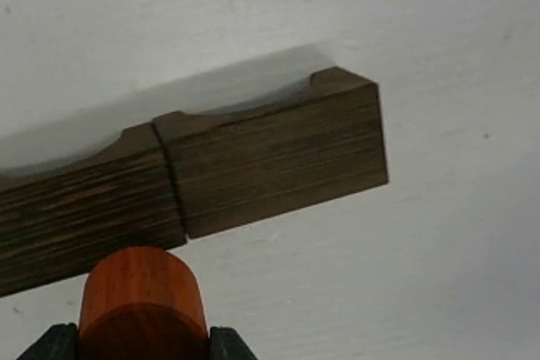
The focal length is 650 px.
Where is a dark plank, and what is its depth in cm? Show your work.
Position in the image: (309, 149)
Endpoints: (175, 178), (381, 119)
Apparent size = sqrt((381 - 175)**2 + (178 - 119)**2) = 214 px
Real size ~ 6.0 cm
Depth = focal length * real size / apparent size = 650 * 6.0 / 214 = 18.2 cm
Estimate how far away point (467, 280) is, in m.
0.25
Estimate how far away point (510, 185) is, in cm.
23.4
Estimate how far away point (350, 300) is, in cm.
24.0
